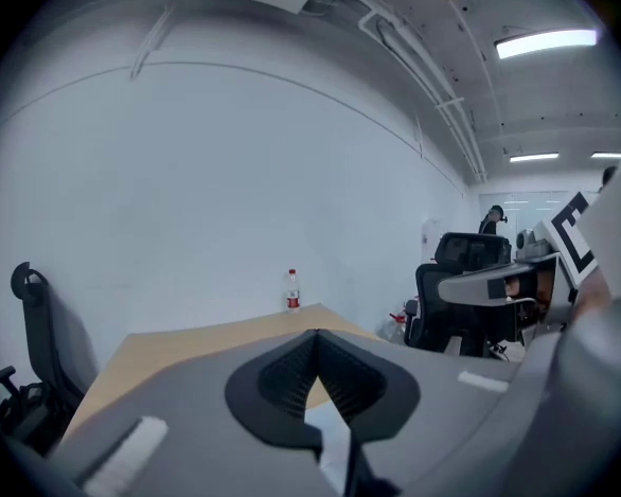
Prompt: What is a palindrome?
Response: A palindrome is a word or phrase that reads the same forwards and backwards, such as "level".

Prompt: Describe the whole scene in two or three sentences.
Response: A wrist or gripper camera looks out over a light wood table in a room with plain white walls, with a clear bottle near the table's far edge. Black office chairs stand on the left and right, and a person in dark clothing is visible in the background on the right. Pipes run along the ceiling, which has bright strip lights.

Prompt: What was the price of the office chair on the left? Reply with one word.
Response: Unknown

Prompt: For this image, determine the depth of pixel [419, 170]. Use mm.
Response: Close to 1529mm.

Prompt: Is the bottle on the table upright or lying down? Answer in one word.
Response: Upright

Prompt: So how far is pixel [364, 182] from the bottle at [291, 291]? Use mm.
Response: Roughly 887mm.

Prompt: Tell me the distance between pixel [392, 253] and pixel [371, 118]. Use mm.
Response: Around 1203mm.

Prompt: Which one is deeper in the image, pixel [443, 255] or pixel [364, 182]?
Response: Pixel [364, 182] is the farther one.

